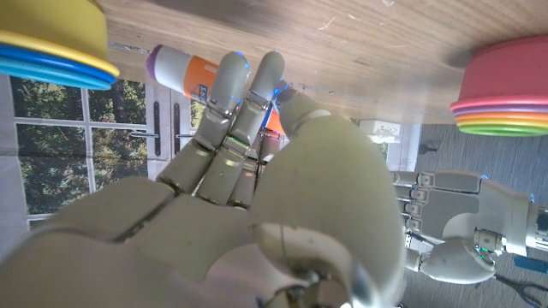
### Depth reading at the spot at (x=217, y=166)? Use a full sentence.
In camera coordinates, the spot at (x=217, y=166) has a depth of 9.8 cm.

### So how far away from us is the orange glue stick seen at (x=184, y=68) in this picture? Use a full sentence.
The distance from the camera to the orange glue stick seen at (x=184, y=68) is 11.6 cm.

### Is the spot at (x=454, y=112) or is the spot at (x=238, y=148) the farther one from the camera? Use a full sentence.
Given the spot at (x=454, y=112) and the spot at (x=238, y=148), the farther one from the lens is the spot at (x=454, y=112).

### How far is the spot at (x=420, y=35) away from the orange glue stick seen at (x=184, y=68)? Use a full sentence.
The distance from the spot at (x=420, y=35) to the orange glue stick seen at (x=184, y=68) is 17.4 cm.

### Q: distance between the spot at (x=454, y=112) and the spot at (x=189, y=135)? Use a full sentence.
The spot at (x=189, y=135) lies at a distance from the spot at (x=454, y=112) of about 51.9 cm.

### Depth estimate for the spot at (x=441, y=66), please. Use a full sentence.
The distance from the camera to the spot at (x=441, y=66) is 19.8 cm.

